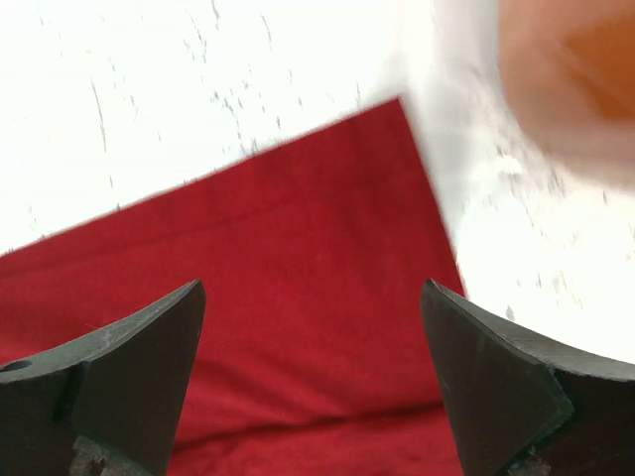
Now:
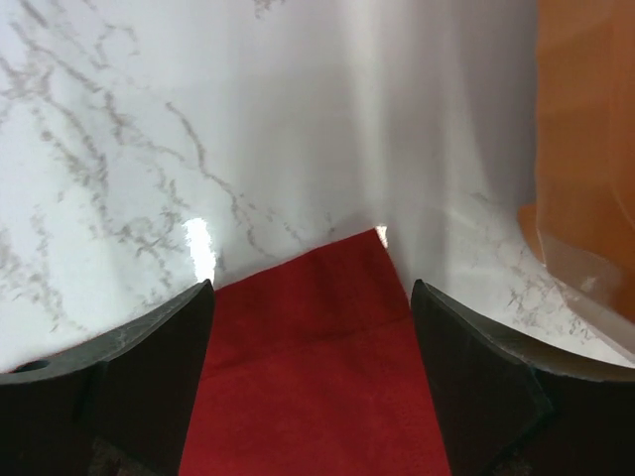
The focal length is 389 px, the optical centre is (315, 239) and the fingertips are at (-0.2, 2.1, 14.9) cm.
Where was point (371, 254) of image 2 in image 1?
[393, 119]
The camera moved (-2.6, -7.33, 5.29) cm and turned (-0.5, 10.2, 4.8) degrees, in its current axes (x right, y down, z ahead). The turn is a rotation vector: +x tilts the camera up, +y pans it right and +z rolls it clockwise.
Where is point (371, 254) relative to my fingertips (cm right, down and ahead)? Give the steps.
In image 1: (393, 119)
Lens distortion: small
Without the rotation = (393, 119) rotated by (0.5, -10.2, -4.8) degrees = (313, 114)
Parallax in y = 114 − 254 = -140 px
Pixels from centre = 114 − 239 = -125 px
Depth = (focal length × move down − pixels from centre × move ahead) ÷ parallax = (389 × (-7.33) − (-125) × 5.29) ÷ (-140) = (-2851.37 − (-661.25)) ÷ (-140) = -2190.12 ÷ (-140) = 15.6 cm
Right of the camera = (x − centre x) × depth ÷ focal length = (371 − 315) × 15.6 ÷ 389 = 2.2 cm
Down from the camera = (y − centre y) × depth ÷ focal length = (254 − 239) × 15.6 ÷ 389 = 0.6 cm
Offset = (right, down, depth) − fingertips = (2.2, 0.6, 15.6) − (-0.2, 2.1, 14.9) = (2.4, -1.5, 0.7) cm
Would the fingertips close on that exact spot? no
